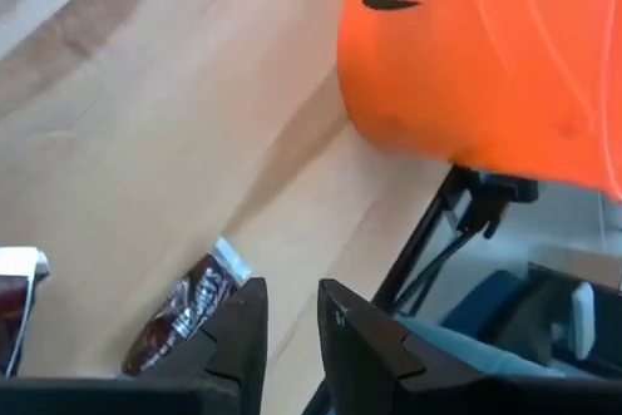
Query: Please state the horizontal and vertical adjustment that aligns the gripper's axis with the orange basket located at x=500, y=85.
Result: Right by 7.5 centimetres, then up by 5.4 centimetres.
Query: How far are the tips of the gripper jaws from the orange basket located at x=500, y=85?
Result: 10.7 centimetres.
